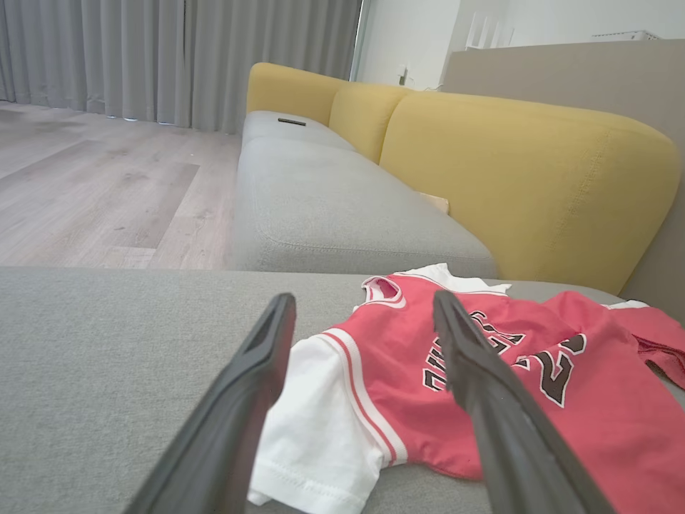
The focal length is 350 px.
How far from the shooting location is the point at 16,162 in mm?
1714

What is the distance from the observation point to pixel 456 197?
41.21 inches

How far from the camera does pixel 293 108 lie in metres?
2.71

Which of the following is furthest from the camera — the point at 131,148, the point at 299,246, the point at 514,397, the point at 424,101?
the point at 131,148

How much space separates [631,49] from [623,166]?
1.545 feet

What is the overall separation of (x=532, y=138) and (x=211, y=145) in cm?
260.5

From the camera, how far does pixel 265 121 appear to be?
1971 millimetres

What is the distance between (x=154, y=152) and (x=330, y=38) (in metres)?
2.02

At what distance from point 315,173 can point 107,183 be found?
1.24m

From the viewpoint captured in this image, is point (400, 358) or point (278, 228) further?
point (278, 228)

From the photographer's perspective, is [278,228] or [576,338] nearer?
[576,338]

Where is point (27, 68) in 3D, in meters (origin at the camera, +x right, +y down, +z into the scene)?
(-2.591, -1.550, 2.925)

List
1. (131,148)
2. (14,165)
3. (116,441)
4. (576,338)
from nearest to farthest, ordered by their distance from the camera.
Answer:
1. (116,441)
2. (576,338)
3. (14,165)
4. (131,148)

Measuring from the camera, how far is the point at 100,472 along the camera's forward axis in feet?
0.63

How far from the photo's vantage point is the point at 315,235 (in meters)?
0.67

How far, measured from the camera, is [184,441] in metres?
0.06

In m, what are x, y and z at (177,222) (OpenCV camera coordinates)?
(-0.657, -0.137, 1.429)

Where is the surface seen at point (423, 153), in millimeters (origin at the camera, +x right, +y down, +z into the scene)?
(299, -379, 1283)

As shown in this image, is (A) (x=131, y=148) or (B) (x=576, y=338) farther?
(A) (x=131, y=148)

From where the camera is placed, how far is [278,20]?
125.61 inches

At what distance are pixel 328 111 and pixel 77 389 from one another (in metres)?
2.77

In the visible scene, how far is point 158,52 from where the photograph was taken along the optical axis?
10.166 ft

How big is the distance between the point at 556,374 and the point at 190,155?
2588 millimetres
